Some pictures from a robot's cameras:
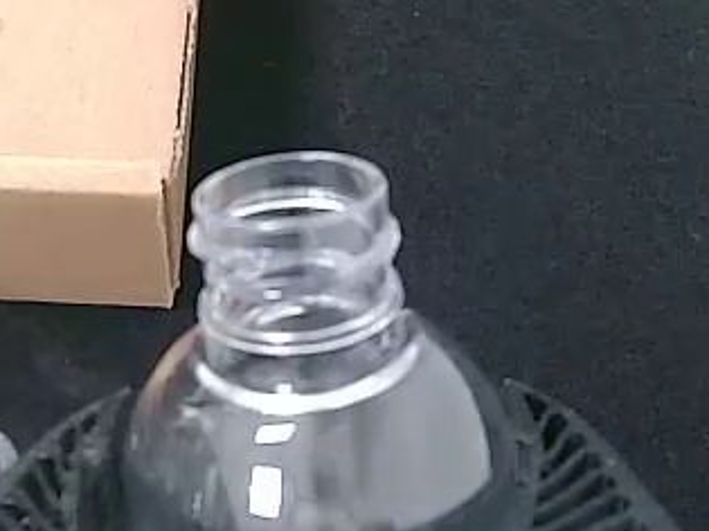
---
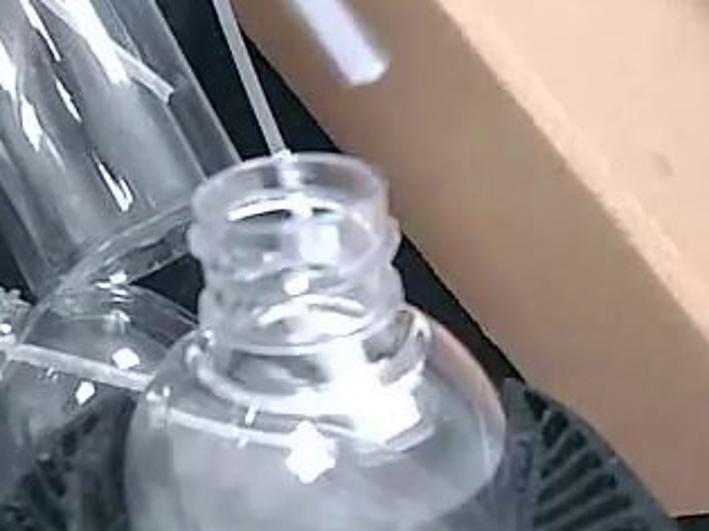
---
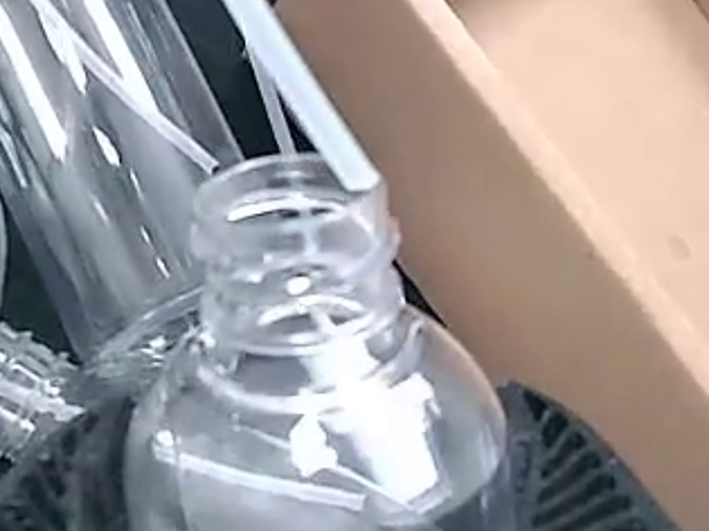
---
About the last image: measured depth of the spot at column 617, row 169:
10.6 inches.
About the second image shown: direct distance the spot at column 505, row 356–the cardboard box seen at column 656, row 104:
3.5 inches.
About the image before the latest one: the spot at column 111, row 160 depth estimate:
6.7 inches.
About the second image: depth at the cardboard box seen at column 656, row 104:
10.5 inches.
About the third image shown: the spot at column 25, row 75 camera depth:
7.0 inches.
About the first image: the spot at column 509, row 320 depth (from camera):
9.0 inches.
